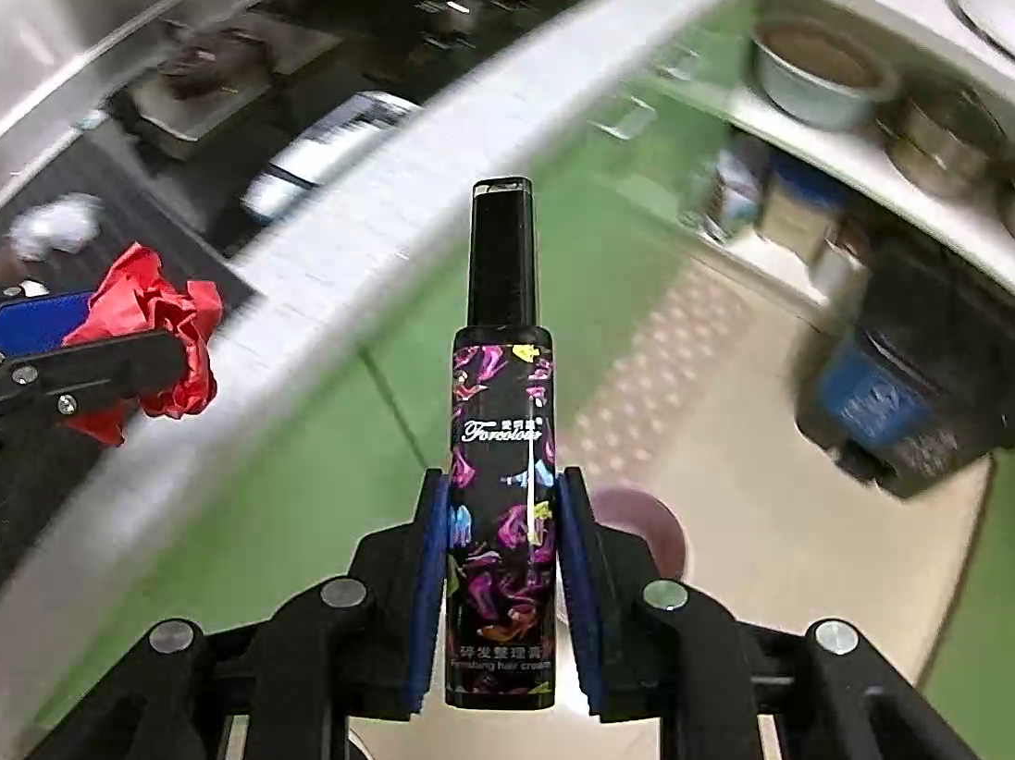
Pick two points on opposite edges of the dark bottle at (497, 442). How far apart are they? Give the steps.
True size ~ 2.1 cm
Edge pixels: (452, 442), (554, 443)
Size in the image = sqrt((554 - 452)**2 + (443 - 442)**2) = 102 px
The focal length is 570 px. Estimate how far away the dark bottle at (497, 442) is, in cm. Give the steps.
Distance from the camera = focal length * true size / size in the image = 570 * 2.1 / 102 = 11.7 cm
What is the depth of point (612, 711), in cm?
6.2
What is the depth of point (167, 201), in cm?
39.2
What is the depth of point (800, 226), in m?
1.092
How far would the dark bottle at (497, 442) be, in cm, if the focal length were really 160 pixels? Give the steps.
Distance from the camera = focal length * true size / size in the image = 160 * 2.1 / 102 = 3.3 cm
